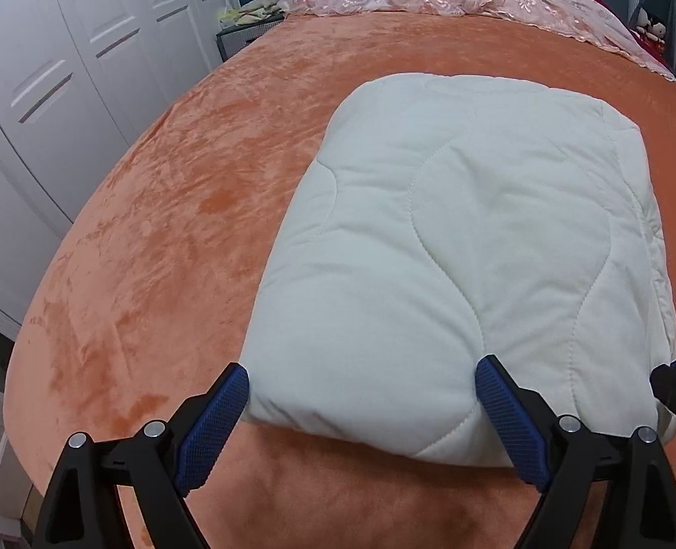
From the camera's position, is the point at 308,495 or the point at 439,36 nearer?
the point at 308,495

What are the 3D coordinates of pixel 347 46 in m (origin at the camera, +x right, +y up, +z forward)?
(0.012, 0.535, 0.591)

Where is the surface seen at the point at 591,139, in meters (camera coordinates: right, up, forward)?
(0.167, 0.091, 0.142)

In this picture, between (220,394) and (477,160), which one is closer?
(220,394)

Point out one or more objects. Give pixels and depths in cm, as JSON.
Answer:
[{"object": "orange bed", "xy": [157, 249], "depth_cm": 29.1}, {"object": "white quilted blanket", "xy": [461, 249], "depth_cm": 13.0}, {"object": "small nightstand", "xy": [239, 32], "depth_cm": 126.1}]

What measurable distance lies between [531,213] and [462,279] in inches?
1.97

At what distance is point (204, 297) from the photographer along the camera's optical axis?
0.816 ft

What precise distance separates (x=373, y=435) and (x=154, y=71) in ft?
5.178

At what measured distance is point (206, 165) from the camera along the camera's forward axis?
364 millimetres

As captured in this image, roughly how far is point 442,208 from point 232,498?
0.213 metres

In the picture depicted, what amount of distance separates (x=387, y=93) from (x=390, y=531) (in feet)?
0.962

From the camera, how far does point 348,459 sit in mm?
165

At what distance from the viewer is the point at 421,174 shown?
0.149m

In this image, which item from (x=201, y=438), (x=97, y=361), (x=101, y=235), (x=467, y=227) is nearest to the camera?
(x=201, y=438)

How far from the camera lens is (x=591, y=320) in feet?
0.334

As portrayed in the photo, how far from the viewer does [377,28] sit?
27.05 inches

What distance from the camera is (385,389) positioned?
0.346 ft

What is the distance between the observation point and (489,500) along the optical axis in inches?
5.23
